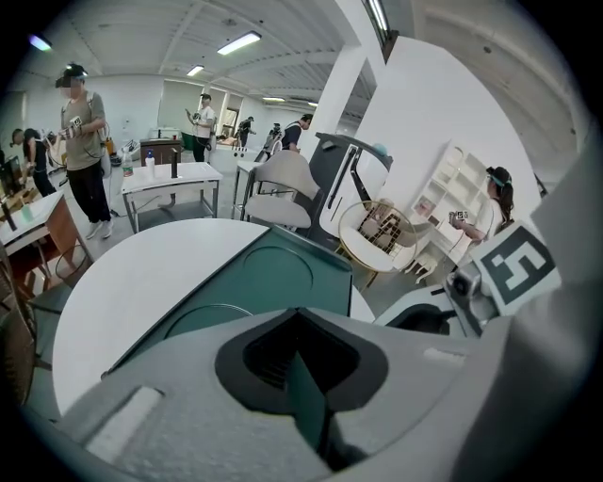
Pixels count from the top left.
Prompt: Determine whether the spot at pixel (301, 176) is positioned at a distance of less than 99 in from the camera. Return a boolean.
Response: true

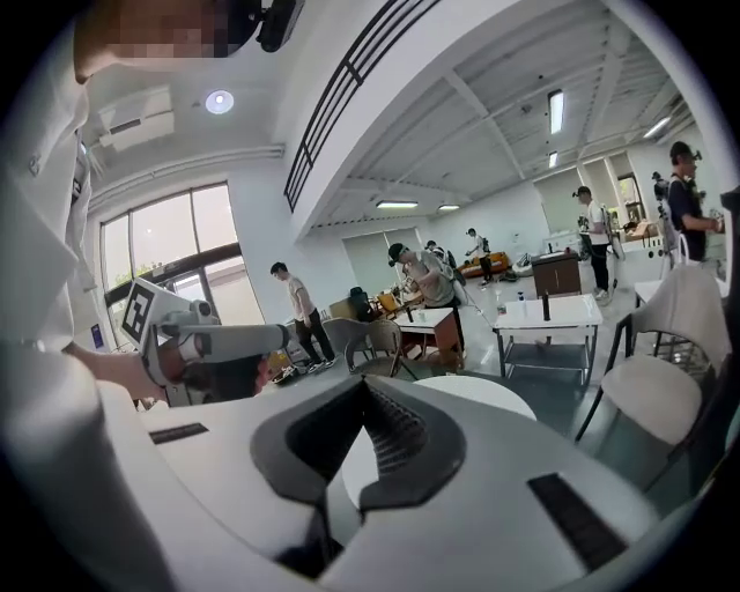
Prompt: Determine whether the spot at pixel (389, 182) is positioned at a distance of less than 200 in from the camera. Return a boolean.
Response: true

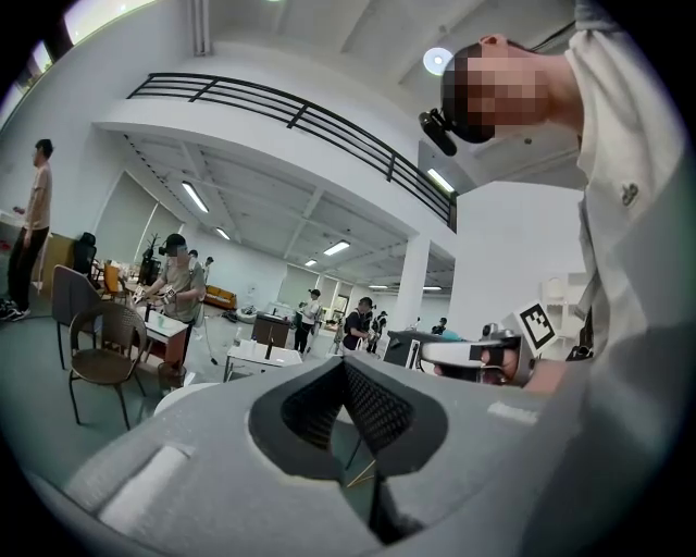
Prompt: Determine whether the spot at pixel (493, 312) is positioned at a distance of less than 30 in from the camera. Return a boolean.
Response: false

